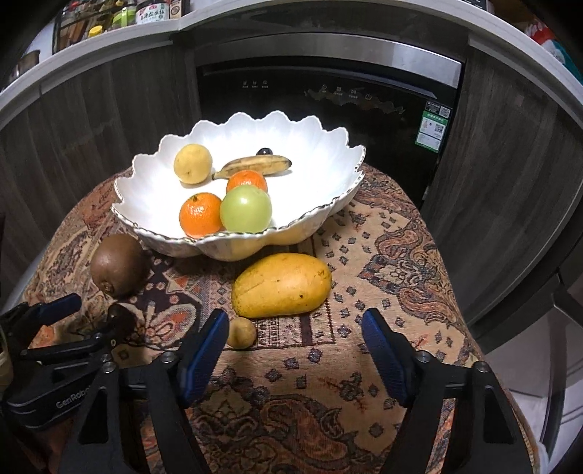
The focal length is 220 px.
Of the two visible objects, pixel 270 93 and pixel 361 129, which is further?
pixel 270 93

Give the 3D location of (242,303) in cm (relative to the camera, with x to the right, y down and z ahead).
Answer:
(-3.7, 3.7, 15.5)

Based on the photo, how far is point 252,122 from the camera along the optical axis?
0.32 meters

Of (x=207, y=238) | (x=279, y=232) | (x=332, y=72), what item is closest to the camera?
(x=207, y=238)

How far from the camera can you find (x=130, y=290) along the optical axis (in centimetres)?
16.5

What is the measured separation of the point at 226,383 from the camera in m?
0.13

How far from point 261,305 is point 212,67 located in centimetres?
57.0

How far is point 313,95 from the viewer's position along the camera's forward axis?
1.156 feet

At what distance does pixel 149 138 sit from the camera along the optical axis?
44.5 centimetres

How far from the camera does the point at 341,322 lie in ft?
0.54

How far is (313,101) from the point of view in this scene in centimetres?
36.1

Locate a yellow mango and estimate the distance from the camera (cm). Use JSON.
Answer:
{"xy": [281, 285], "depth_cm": 15.2}

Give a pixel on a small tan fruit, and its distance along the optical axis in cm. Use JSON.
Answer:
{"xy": [242, 333], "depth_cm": 14.3}

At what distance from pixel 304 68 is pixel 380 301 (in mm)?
414

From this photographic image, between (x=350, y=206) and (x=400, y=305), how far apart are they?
0.14 metres

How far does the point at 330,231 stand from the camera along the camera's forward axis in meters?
0.23

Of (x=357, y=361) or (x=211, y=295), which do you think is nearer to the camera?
(x=357, y=361)

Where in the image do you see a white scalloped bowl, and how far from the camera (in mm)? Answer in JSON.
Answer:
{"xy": [153, 204], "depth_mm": 227}

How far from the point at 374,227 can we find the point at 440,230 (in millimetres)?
278

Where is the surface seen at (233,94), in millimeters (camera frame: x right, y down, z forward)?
(-145, -370, 424)

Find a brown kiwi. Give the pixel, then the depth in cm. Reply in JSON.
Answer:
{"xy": [118, 265], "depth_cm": 15.1}
